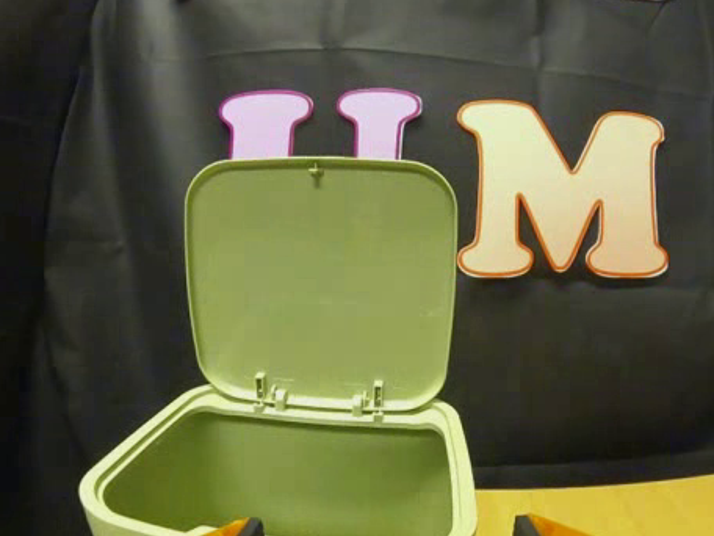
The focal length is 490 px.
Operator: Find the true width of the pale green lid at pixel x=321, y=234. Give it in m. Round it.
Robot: 0.18
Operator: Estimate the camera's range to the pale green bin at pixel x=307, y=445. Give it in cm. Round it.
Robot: 35
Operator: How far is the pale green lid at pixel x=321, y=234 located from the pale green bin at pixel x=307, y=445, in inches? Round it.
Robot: 7
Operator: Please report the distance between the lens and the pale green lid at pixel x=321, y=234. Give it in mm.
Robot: 314
